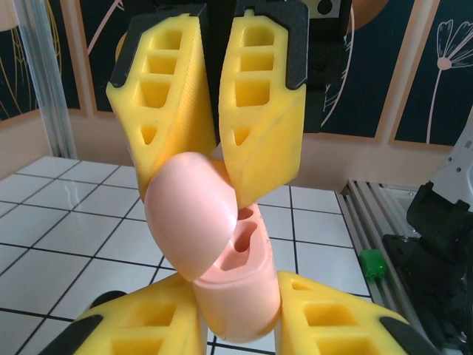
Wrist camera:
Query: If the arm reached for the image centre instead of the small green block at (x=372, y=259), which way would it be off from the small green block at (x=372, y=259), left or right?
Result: left
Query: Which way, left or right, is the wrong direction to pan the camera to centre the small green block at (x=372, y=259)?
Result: left
